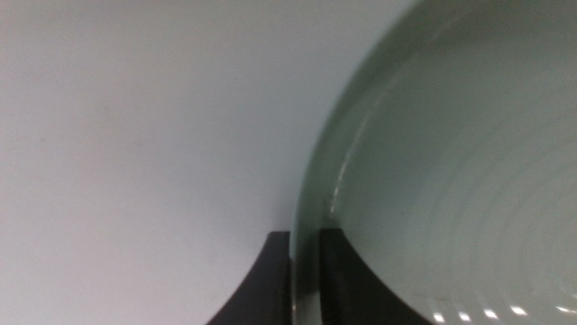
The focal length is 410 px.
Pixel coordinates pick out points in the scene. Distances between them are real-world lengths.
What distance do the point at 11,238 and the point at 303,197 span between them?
0.09 meters

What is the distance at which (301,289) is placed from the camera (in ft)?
0.40

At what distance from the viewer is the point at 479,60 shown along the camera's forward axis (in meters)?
0.11

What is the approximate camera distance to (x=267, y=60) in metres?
0.10

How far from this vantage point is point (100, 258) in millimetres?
130

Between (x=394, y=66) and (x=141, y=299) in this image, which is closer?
(x=394, y=66)

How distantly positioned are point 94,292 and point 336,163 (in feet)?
0.30

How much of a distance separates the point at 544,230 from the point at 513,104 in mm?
39

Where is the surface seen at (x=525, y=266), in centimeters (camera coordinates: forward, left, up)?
(12.2, -6.9, -3.0)

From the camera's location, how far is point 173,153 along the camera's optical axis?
11.6 centimetres

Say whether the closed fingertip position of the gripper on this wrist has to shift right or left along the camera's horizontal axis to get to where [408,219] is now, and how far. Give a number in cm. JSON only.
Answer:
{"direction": "right", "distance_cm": 3.0}

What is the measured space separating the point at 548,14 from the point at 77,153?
0.13 metres

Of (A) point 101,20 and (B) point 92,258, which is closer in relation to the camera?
(A) point 101,20

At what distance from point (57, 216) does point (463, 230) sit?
0.12 meters

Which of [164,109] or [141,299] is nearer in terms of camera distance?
[164,109]

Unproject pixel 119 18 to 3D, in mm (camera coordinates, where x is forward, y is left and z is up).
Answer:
(104, 44, 37)

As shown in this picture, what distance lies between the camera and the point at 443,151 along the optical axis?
0.11m

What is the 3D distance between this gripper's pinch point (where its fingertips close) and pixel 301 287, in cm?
0.9

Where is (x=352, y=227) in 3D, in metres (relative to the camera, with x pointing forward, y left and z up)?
(0.122, -0.018, -0.019)

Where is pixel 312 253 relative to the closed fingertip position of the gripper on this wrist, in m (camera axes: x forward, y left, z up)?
(0.003, -0.002, 0.002)

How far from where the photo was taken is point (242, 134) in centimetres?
11.3

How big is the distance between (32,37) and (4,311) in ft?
0.31

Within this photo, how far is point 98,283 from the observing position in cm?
13.3

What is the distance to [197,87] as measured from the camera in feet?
0.36
